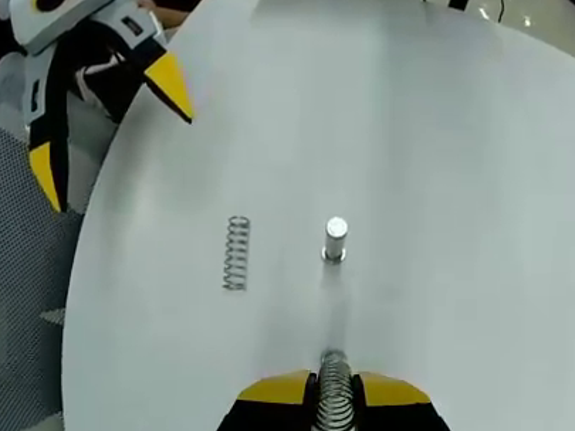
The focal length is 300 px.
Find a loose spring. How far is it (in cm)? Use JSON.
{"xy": [239, 251], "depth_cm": 21.6}
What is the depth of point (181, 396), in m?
0.18
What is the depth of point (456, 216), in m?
0.23
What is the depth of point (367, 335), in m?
0.20
